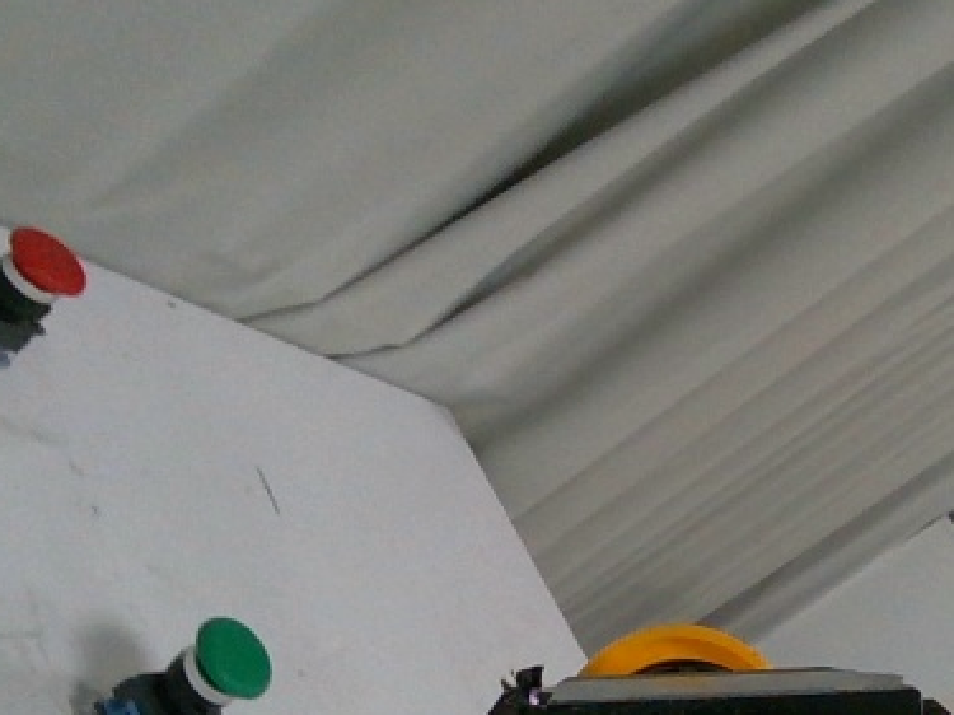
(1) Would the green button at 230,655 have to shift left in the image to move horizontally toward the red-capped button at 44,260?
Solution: yes
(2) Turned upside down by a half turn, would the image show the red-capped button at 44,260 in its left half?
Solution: no
